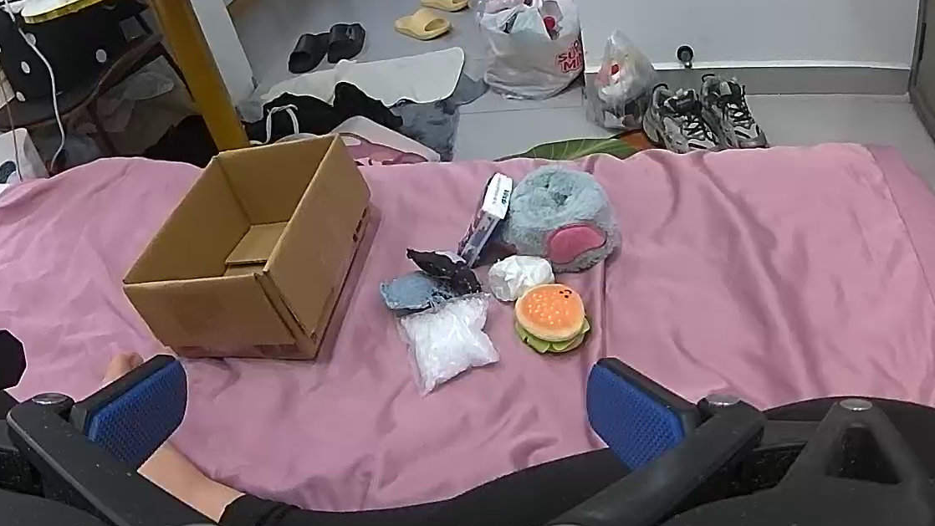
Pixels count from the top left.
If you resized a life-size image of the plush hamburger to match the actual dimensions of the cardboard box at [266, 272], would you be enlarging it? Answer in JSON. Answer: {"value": "yes"}
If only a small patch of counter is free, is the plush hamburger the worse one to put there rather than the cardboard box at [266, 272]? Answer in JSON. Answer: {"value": "no"}
